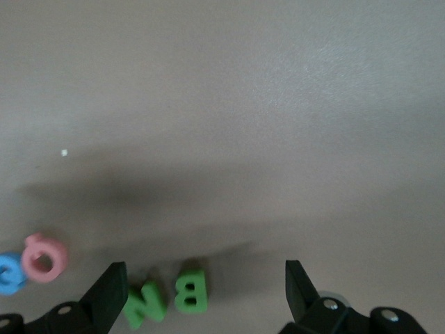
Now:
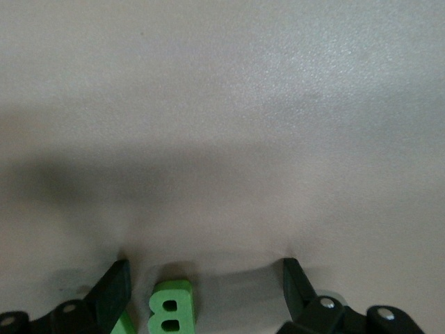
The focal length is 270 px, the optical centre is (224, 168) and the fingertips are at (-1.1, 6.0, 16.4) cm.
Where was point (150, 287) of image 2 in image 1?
[175, 274]
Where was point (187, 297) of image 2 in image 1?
[202, 281]
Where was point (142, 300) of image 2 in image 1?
[170, 282]
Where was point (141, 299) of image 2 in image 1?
[169, 282]
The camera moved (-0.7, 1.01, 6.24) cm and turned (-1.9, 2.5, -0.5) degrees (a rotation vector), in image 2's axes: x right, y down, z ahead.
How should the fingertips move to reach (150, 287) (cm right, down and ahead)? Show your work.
In image 1: (175, 274)
Lens distortion: small
Without the rotation = (175, 274) rotated by (1.9, -2.5, 0.5) degrees = (163, 264)
Parallax in y = 264 - 287 = -23 px
Pixels from centre = 264 - 168 = 96 px
Depth = (focal length × move down - pixels from centre × move ahead) / parallax = (270 × 1.01 - 96 × 6.24) / (-23) = (272.7 - 599.04) / (-23) = -326.34 / (-23) = 14.2 cm
Right of the camera = (x - centre x) × depth / focal length = (150 - 224) × 14.2 / 270 = -3.9 cm
Down from the camera = (y - centre y) × depth / focal length = (287 - 168) × 14.2 / 270 = 6.3 cm
Offset = (right, down, depth) - fingertips = (-3.9, 6.3, 14.2) - (-1.1, 6.0, 16.4) = (-2.8, 0.3, -2.2) cm
Between the fingers? maybe
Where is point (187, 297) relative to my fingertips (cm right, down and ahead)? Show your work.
In image 1: (202, 281)
Lens distortion: small
Without the rotation = (202, 281) rotated by (1.9, -2.5, 0.5) degrees = (190, 271)
Parallax in y = 271 - 297 = -26 px
Pixels from centre = 271 - 168 = 103 px
Depth = (focal length × move down - pixels from centre × move ahead) / parallax = (270 × 1.01 - 103 × 6.24) / (-26) = (272.7 - 642.72) / (-26) = -370.02 / (-26) = 14.2 cm
Right of the camera = (x - centre x) × depth / focal length = (187 - 224) × 14.2 / 270 = -1.9 cm
Down from the camera = (y - centre y) × depth / focal length = (297 - 168) × 14.2 / 270 = 6.8 cm
Offset = (right, down, depth) - fingertips = (-1.9, 6.8, 14.2) - (-1.1, 6.0, 16.4) = (-0.8, 0.8, -2.2) cm
Between the fingers? yes
